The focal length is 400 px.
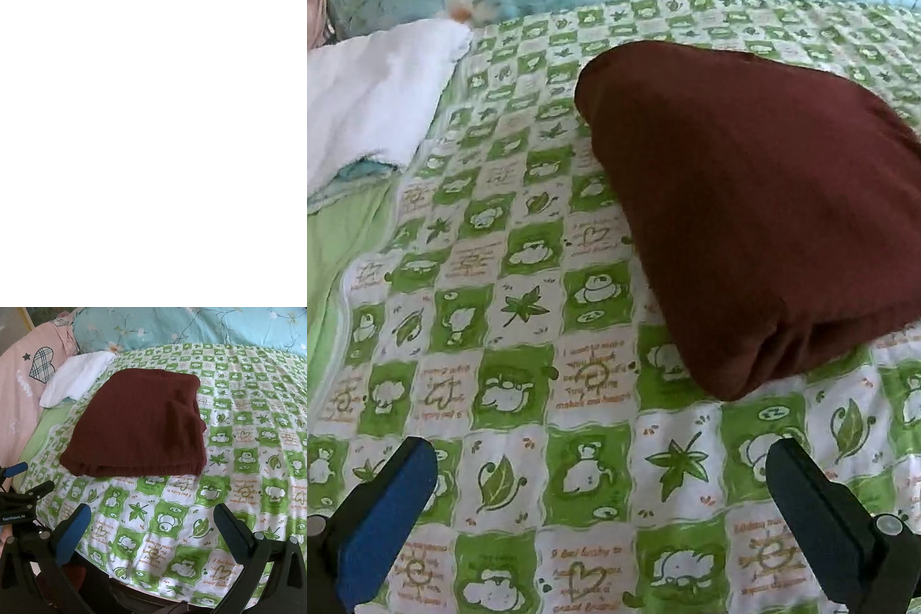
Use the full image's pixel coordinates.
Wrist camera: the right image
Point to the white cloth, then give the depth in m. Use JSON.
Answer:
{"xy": [351, 118], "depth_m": 0.351}

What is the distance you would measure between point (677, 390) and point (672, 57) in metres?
0.228

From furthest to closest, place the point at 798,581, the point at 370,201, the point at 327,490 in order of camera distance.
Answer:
the point at 370,201 → the point at 327,490 → the point at 798,581

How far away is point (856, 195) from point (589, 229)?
16.2cm

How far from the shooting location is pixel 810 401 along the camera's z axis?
6.40 inches

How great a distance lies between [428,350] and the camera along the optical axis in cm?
21.6

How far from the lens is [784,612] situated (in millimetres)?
117

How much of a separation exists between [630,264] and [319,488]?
0.233m

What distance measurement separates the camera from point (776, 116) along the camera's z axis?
183 mm

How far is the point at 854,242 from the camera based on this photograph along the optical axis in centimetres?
14.7

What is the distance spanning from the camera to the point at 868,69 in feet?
1.194

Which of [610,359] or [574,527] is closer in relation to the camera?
[574,527]

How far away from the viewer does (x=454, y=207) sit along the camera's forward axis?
29.7 cm

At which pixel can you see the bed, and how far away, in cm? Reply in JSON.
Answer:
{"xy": [582, 472], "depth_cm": 16.4}

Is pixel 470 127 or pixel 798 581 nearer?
pixel 798 581

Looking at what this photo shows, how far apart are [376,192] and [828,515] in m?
0.428

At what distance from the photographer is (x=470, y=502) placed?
161mm

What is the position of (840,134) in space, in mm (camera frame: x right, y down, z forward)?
(125, -96, 180)

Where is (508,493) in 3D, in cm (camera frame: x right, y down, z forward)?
(-4.7, 8.4, 16.2)

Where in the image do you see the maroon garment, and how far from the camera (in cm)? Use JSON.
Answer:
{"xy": [789, 209], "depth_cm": 15.3}
